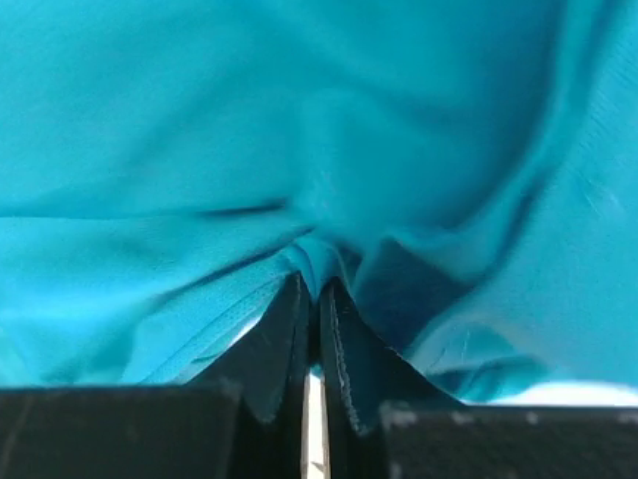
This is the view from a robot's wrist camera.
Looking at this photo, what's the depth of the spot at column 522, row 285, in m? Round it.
Somewhere near 0.15 m.

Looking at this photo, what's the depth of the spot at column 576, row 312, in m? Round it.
Somewhere near 0.16 m.

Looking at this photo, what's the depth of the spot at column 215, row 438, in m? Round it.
Somewhere near 0.03 m.

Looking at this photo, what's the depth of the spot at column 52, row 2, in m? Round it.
Somewhere near 0.14 m.

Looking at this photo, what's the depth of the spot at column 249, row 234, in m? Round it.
Somewhere near 0.17 m.

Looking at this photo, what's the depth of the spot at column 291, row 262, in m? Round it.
Somewhere near 0.16 m.

